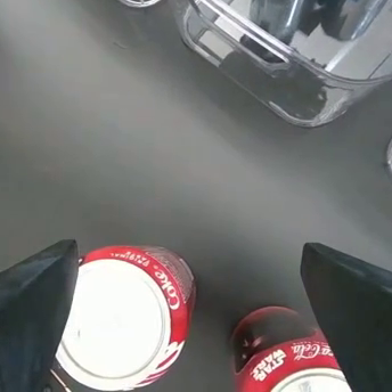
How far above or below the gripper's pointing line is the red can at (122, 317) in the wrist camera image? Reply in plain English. Looks like 5 cm down.
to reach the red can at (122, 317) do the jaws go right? no
